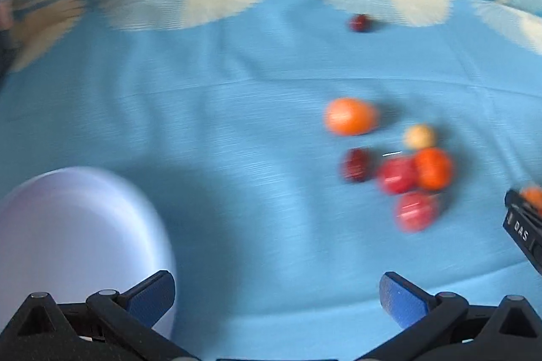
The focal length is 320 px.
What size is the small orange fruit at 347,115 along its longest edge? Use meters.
0.047
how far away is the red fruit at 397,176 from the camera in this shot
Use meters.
0.237
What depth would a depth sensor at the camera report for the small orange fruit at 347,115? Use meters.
0.253
